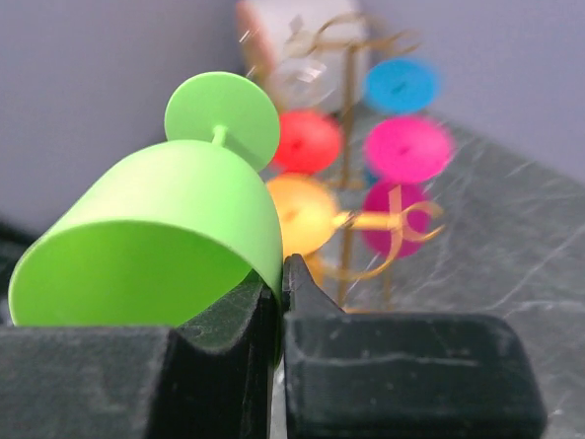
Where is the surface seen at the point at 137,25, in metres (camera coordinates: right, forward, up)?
(-0.275, 0.682, 0.346)

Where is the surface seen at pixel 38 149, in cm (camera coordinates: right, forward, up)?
(-43.8, 66.8, 12.1)

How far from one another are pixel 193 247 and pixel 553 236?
680mm

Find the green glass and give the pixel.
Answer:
[164,246]

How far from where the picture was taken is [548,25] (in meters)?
0.54

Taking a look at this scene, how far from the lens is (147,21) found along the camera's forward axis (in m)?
0.69

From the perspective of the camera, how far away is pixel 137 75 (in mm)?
736

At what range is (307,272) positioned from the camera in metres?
0.12

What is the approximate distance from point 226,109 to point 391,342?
16.9 centimetres

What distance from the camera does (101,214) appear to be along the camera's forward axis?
9.9 cm

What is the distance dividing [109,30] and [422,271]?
2.180 feet

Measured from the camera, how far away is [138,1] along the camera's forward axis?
661 millimetres

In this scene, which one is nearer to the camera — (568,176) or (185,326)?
(185,326)

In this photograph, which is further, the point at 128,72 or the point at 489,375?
the point at 128,72

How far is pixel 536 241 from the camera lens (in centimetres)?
64.3

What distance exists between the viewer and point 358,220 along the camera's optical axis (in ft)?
1.06

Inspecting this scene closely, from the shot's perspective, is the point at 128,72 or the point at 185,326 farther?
the point at 128,72
